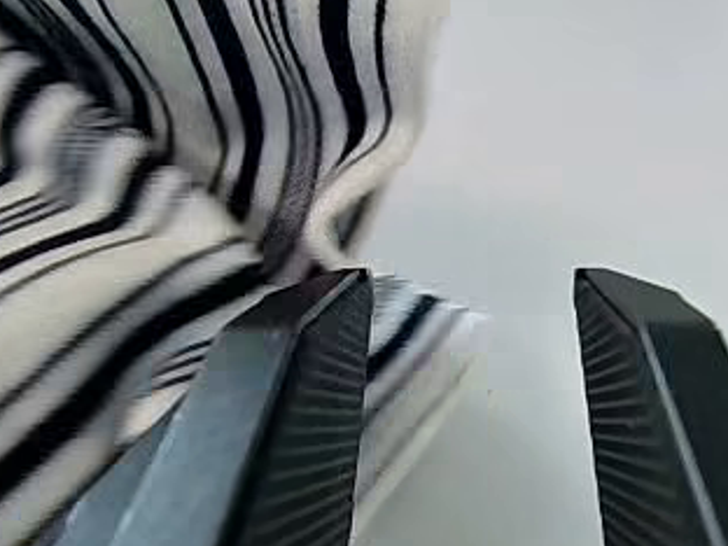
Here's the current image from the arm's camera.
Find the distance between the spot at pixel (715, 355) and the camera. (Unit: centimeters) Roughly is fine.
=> ~7 cm
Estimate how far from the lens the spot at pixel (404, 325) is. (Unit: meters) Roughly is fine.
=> ~0.11 m
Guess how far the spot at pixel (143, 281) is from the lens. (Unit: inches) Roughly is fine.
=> ~4 in
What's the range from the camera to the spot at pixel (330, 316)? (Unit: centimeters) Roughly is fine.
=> ~8 cm
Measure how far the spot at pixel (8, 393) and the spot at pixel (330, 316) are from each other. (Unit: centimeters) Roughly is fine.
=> ~5 cm
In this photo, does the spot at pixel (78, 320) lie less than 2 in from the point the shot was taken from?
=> no
